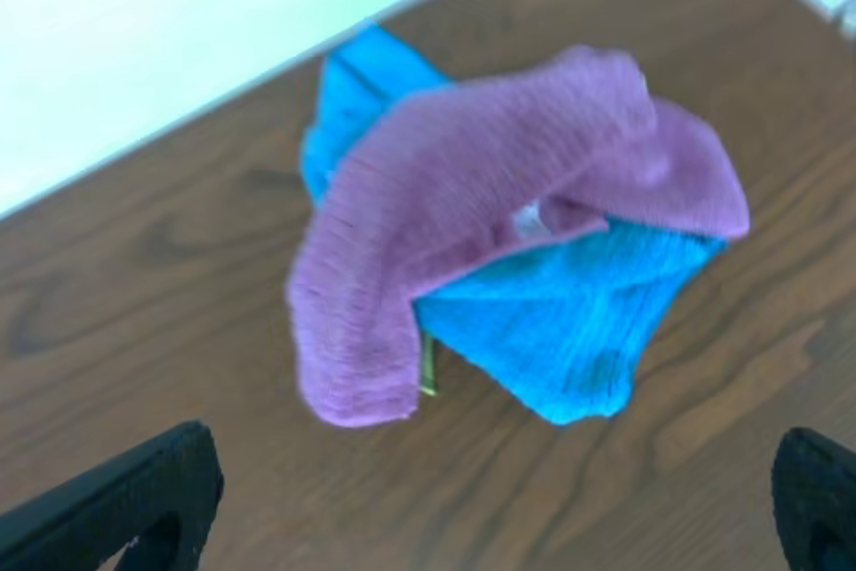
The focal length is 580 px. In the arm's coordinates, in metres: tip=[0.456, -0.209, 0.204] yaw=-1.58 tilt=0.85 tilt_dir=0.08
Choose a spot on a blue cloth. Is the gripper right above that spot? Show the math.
Blue cloth: pixel (552, 316)
Where the gripper would land: (528, 500)
Error right in the picture ≈ 0.014 m
Error up in the picture ≈ 0.084 m
Picture right, in the arm's axes = (cos(yaw), sin(yaw)) = (cos(-1.58), sin(-1.58)) = (-0.009, -1.000)
Picture up, in the arm's axes = (-sin(yaw), cos(yaw)) = (1.000, -0.009)
Move = error right × picture right + error up × picture up = 0.014 × (-0.009, -1.000) + 0.084 × (1.000, -0.009) = (0.084, -0.015) m
New position = tip + move = (0.456, -0.209) + (0.084, -0.015) = (0.540, -0.224) m
Length of the move = √(0.084² + (-0.015)²) = 0.085 m
Lined up (within 0.02 m)? 0.085 ≥ 0.02, so no
